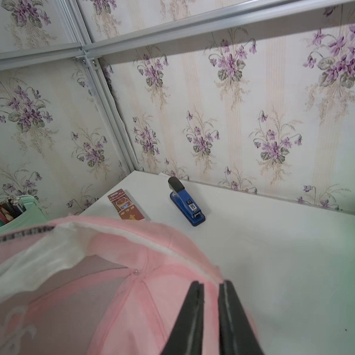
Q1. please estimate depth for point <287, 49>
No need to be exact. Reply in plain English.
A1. Looks like 361 mm.

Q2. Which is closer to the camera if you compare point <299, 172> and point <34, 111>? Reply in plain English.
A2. It's point <299, 172>.

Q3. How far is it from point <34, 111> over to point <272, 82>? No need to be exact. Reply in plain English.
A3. Roughly 600 mm in a straight line.

